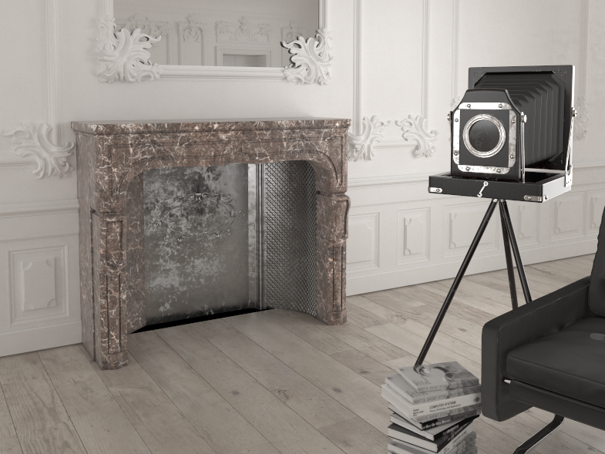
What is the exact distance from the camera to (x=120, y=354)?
355cm

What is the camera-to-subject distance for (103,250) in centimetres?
340

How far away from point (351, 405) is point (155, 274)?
1582 millimetres

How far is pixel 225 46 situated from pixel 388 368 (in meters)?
2.07

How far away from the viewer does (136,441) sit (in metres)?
2.84

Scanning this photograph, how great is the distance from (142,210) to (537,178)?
222 cm

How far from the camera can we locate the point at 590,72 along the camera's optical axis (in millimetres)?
5706

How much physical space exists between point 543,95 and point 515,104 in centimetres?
23

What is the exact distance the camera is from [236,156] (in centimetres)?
368

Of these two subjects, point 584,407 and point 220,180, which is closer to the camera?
point 584,407

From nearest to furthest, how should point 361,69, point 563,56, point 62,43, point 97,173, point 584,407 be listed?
point 584,407, point 97,173, point 62,43, point 361,69, point 563,56

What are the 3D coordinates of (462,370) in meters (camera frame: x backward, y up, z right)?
(-2.62, -0.53, 0.59)

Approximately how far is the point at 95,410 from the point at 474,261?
10.5ft

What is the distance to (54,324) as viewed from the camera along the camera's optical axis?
3797 mm

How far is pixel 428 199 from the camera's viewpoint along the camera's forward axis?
16.4ft

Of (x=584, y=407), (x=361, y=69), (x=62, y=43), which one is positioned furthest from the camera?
(x=361, y=69)

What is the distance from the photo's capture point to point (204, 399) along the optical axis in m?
3.21

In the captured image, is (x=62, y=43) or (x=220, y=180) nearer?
(x=62, y=43)

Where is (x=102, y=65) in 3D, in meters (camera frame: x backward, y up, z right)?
(-3.67, 0.88, -1.11)

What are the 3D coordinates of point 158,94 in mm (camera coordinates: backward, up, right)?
(-3873, 764, -834)

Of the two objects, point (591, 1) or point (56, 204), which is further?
point (591, 1)

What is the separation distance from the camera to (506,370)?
7.88 ft

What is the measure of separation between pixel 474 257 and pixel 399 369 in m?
2.89
